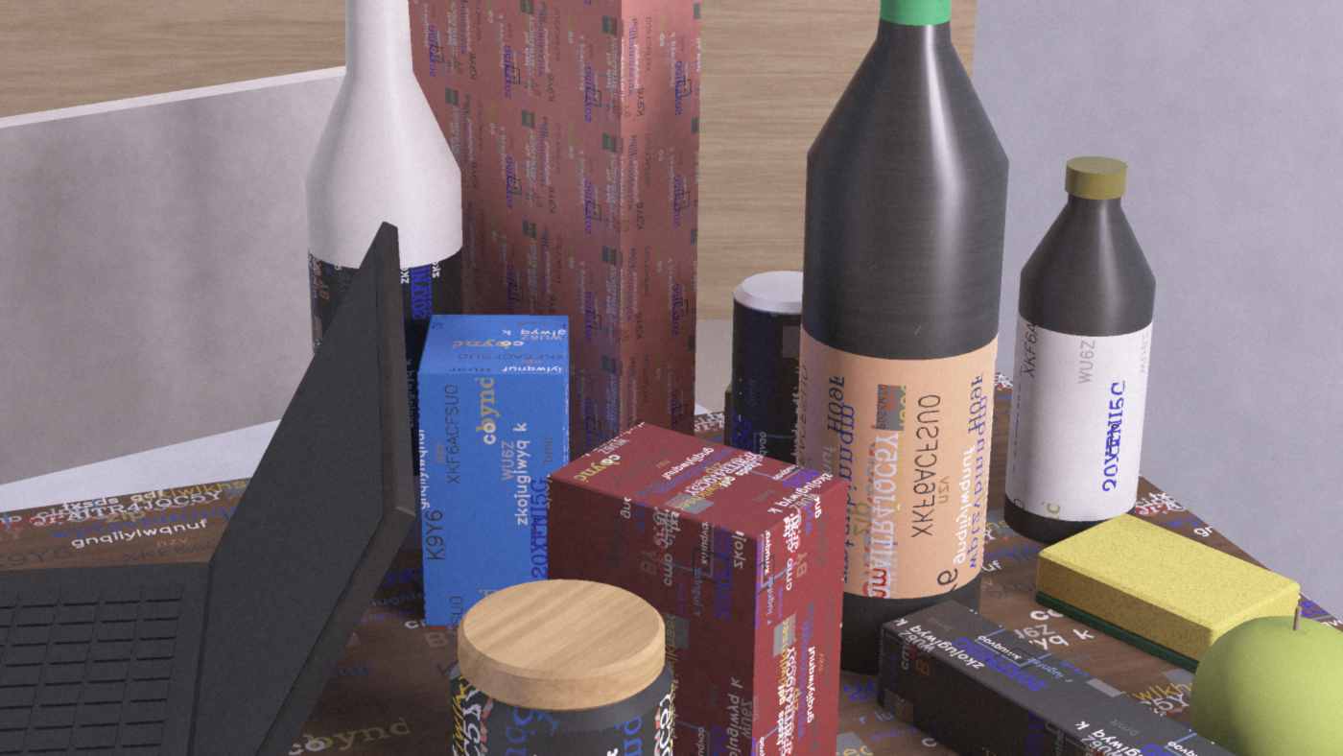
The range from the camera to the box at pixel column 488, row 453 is one hundred ten centimetres.
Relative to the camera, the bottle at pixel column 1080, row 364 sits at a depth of one hundred eighteen centimetres.
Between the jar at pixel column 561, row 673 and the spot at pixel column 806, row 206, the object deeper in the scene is the spot at pixel column 806, row 206.
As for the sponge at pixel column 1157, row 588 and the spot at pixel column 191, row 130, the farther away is the spot at pixel column 191, row 130.
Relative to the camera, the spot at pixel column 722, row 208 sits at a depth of three hundred sixty-seven centimetres.
